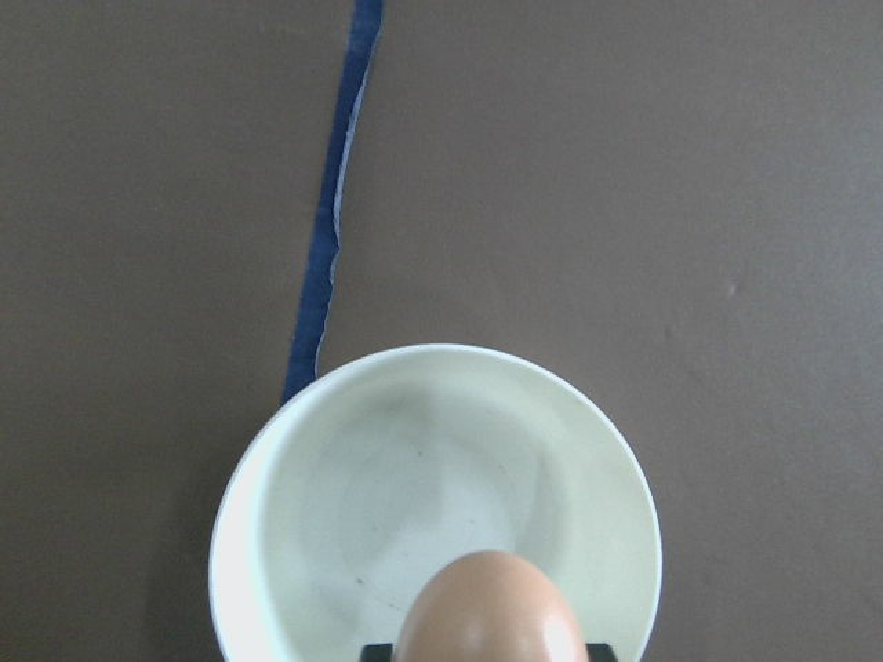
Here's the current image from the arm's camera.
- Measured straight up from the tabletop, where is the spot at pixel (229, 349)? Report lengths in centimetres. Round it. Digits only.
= 0
